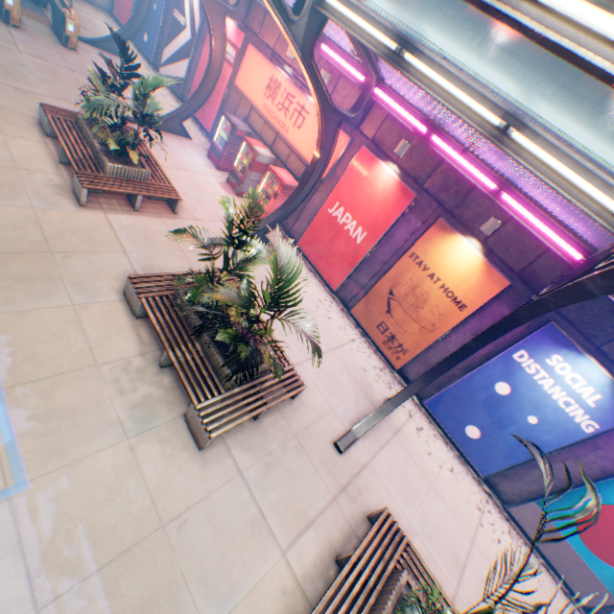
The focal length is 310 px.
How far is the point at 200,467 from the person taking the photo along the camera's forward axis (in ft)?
18.1

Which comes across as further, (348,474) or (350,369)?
(350,369)

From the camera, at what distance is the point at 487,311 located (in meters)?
8.57

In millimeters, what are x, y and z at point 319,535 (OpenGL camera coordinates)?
(247, -4367, -5859)

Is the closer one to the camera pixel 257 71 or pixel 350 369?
pixel 350 369

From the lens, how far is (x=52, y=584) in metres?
3.79

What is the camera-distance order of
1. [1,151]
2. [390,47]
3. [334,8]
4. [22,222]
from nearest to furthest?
[390,47] < [334,8] < [22,222] < [1,151]

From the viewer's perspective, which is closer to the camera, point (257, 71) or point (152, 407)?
point (152, 407)

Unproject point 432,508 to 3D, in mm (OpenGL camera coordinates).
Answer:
(3153, -5085, -7730)

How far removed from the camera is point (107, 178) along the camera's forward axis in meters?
8.42

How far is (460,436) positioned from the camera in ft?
30.9

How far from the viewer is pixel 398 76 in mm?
9195

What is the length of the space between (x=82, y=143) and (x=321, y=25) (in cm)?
722

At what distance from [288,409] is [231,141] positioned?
36.8 feet

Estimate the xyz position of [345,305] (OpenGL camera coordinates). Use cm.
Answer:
(147, 5, -1159)

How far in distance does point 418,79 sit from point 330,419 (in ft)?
24.1

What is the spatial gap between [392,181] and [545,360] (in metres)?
6.51

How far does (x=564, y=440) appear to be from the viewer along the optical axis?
25.5ft

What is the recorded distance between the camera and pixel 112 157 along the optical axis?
28.6ft

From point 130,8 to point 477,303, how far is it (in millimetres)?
25030

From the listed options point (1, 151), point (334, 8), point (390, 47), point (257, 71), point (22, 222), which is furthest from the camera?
point (257, 71)

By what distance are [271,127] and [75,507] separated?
13.3m

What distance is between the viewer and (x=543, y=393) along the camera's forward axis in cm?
790
